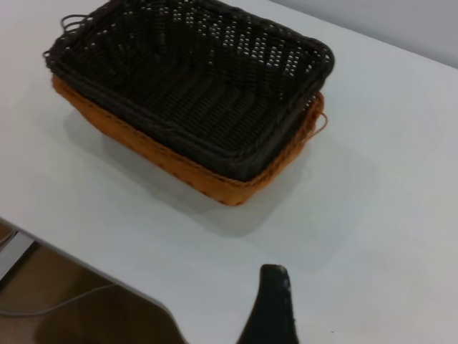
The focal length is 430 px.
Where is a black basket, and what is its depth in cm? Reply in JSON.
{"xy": [215, 80], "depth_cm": 62.9}
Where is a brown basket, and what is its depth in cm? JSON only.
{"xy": [227, 191], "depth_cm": 46.8}
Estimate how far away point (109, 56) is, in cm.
59.8
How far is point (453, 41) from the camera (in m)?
0.726
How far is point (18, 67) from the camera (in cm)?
66.6
